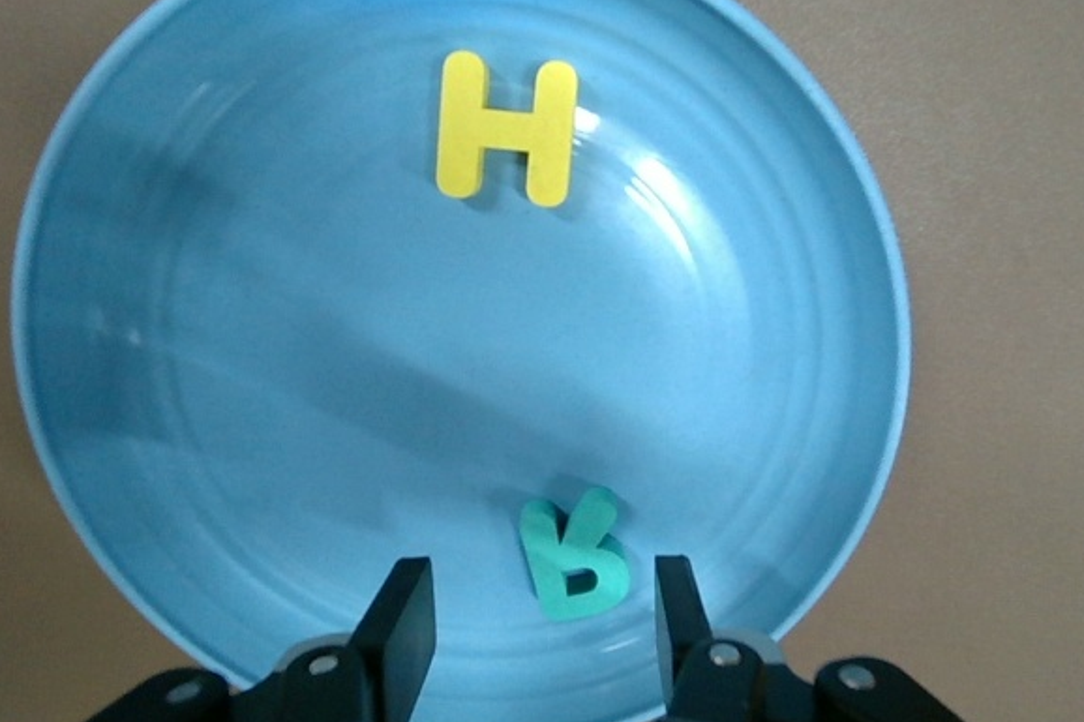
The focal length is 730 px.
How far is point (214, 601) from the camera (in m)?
0.183
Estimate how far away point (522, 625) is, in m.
0.196
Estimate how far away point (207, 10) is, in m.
0.141
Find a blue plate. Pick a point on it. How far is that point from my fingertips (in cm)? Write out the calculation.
Where the fingertips would meet: pixel (543, 589), depth ≈ 16.4 cm
Blue plate: pixel (306, 368), depth ≈ 17.8 cm
Forward = object depth - fingertip depth = 17.8 - 16.4 = 1.4 cm
Right of the fingertips ≈ -5.9 cm
Down from the fingertips ≈ -4.9 cm
Distance = √(forward² + right² + down²) = √(1.4² + (-5.9)² + (-4.9)²) = 7.8 cm
